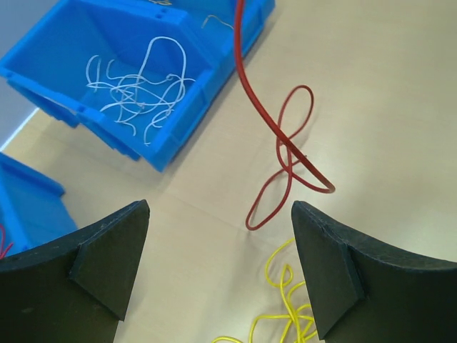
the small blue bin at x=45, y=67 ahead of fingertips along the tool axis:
27 centimetres
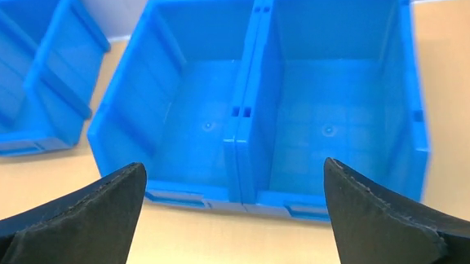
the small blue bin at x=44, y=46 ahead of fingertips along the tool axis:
25 centimetres
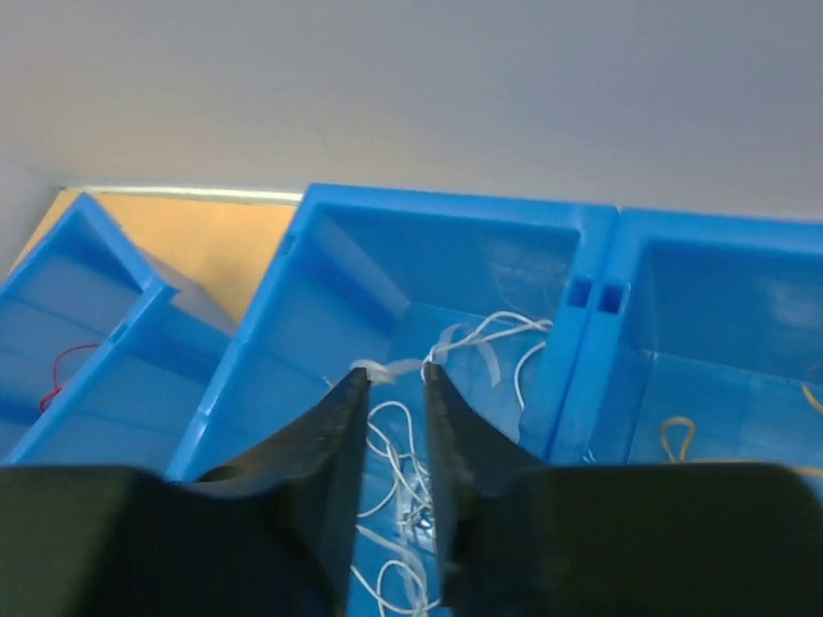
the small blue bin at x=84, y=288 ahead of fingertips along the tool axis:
18 centimetres
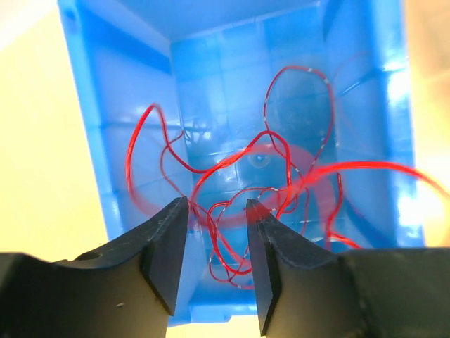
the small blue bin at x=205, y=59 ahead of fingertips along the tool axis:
14 centimetres
